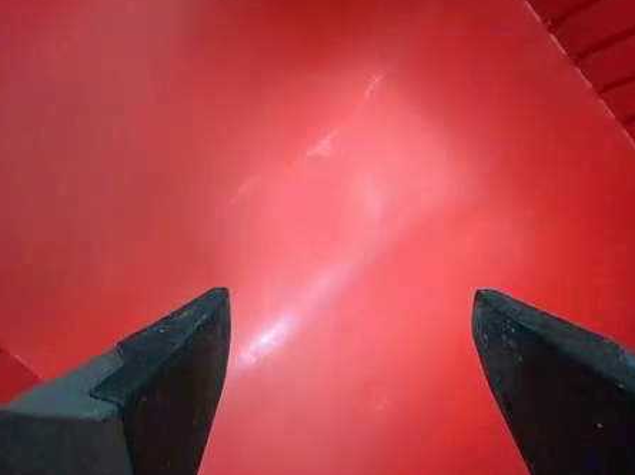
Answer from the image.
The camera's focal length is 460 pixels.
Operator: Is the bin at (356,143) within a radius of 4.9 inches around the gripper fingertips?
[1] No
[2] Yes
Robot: [1] No
